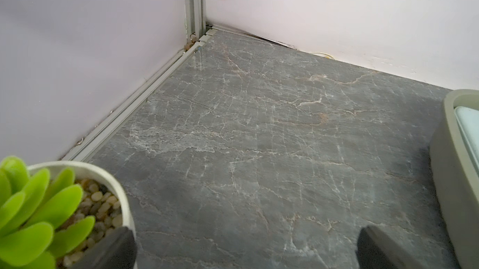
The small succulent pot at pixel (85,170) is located 96 mm from the end effector's fingertips.
